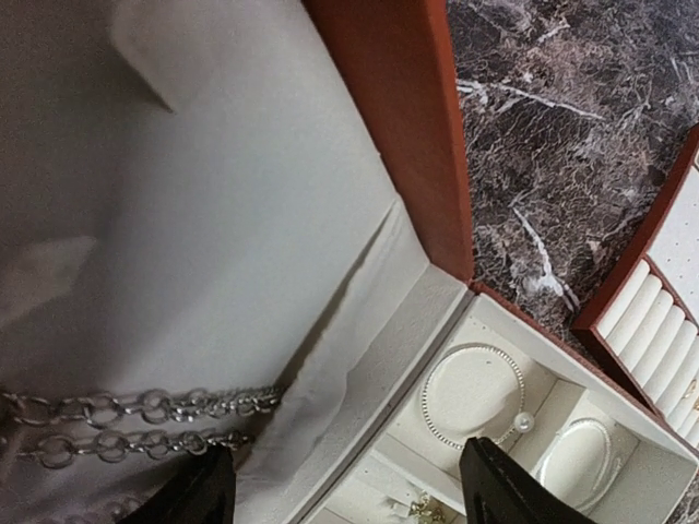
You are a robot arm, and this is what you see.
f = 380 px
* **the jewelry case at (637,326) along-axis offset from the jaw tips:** 7 centimeters
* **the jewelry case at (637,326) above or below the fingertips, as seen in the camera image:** above
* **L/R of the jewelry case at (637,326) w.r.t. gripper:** right
